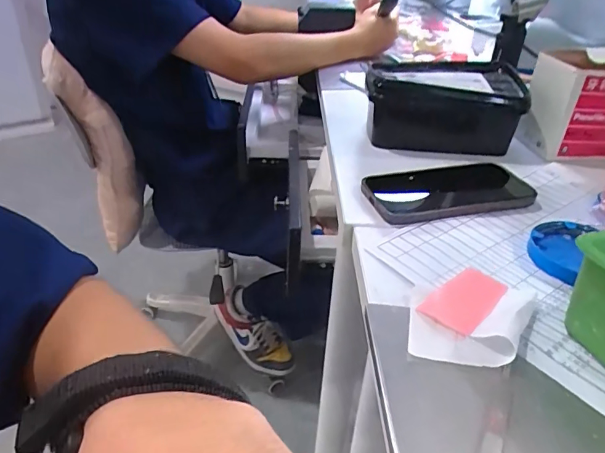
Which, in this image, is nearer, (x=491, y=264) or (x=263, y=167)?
(x=491, y=264)

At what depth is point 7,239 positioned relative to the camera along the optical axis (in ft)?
0.790

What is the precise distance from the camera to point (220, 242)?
0.997m

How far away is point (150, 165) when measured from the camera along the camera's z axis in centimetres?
95.3

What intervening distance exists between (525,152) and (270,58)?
430mm

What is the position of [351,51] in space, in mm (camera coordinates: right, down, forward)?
(94, -337, 890)

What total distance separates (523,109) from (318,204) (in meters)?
0.292

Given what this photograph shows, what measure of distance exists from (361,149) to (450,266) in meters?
0.222

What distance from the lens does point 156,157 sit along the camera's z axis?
37.06 inches

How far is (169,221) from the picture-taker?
38.86 inches

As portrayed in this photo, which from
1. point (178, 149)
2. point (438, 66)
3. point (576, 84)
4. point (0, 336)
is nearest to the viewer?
point (0, 336)

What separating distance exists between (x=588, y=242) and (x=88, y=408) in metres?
0.281

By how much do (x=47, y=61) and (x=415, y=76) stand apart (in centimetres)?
66.3

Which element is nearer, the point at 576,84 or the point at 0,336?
the point at 0,336

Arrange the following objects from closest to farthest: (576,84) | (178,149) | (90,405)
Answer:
(90,405) → (576,84) → (178,149)

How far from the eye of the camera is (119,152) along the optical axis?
90.0cm

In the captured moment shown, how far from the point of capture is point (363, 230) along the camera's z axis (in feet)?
1.373

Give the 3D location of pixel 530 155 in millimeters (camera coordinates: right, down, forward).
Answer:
(304, -95, 617)

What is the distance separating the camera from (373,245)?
39.4 cm

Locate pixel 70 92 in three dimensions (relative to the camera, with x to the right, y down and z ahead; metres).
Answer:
(-0.413, -0.240, 0.824)

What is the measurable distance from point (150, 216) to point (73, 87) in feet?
1.288

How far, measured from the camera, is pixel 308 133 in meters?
1.017

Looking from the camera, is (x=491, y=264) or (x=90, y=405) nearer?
(x=90, y=405)
